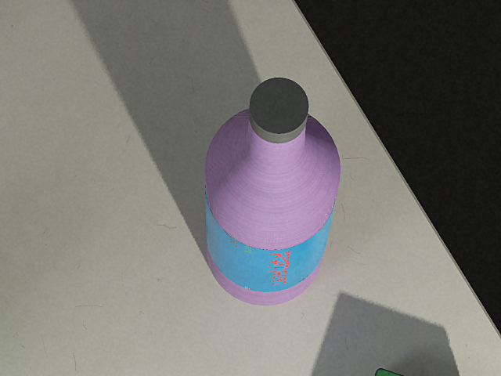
distance from the bottle @ (270, 196) to the spot at pixel (224, 269) (metres)? Just the number. Answer: 0.16
The spot at pixel (282, 120) is how far from the camera (metres)? Just the number. Answer: 1.03
How far away does the bottle @ (270, 196) sit from the point where this was shot (metres)? Just the number. Answer: 1.11
Depth to the spot at pixel (186, 151), please. (Unit: metres) Just the number. Answer: 1.34
quick q: the spot at pixel (148, 15) under 0.94 metres from the cam? Answer: no
Report the depth value at the spot at pixel (224, 269). (Unit: metres) Just the number. Answer: 1.27
What distance is the spot at pixel (290, 371) from the camera at (metres)? Just the number. Answer: 1.31
Along the viewing direction, how far away is the spot at pixel (269, 277) (metres)? Just the number. Answer: 1.24
